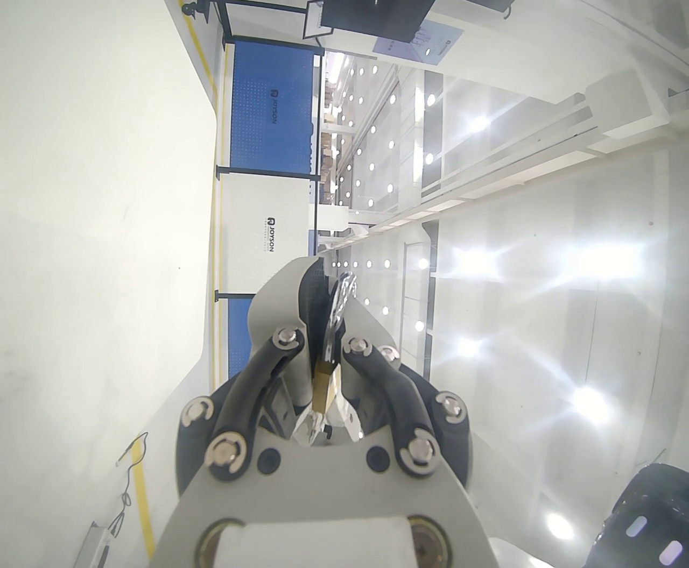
Query: Compute the depth of the silver shackle located at x=338, y=304 in camera coordinates. (Unit: metres) Use a full sentence.
Result: From the viewpoint of this photo, the silver shackle located at x=338, y=304 is 0.12 m away.
Query: Tell me how far into the scene the surface at x=412, y=128 sits, measured from the camera. (Unit: metres) Use a full sentence.
Result: The z-distance from the camera to the surface at x=412, y=128 is 5.21 m.
Query: Let me know the depth of the surface at x=95, y=127. (Unit: metres) Use a full sentence.
Result: From where the picture was taken, the surface at x=95, y=127 is about 0.22 m away.
Query: which one closer to camera, the surface at x=476, y=234 or the surface at x=231, y=248? Use a full sentence.
Result: Of the two, the surface at x=476, y=234 and the surface at x=231, y=248, the one nearest the camera is the surface at x=231, y=248.
Query: Is the surface at x=531, y=94 out past 1 m from the camera?
Result: Yes
Query: The surface at x=157, y=226 and the surface at x=587, y=177: which of them is farther from the lens? Use a full sentence.
Result: Comparing the surface at x=587, y=177 and the surface at x=157, y=226, the more distant object is the surface at x=587, y=177.
Query: how far is the silver shackle located at x=338, y=304 from the surface at x=95, y=127 in real life
(Unit: metres) Use a full sentence.
Result: From the surface at x=95, y=127 to the silver shackle located at x=338, y=304 it is 0.29 m.
Query: Could you tell me how far apart the surface at x=587, y=177 and the surface at x=157, y=226 really are in metres? Use a full sentence.
Result: Going straight from the surface at x=587, y=177 to the surface at x=157, y=226 covers 5.54 m.
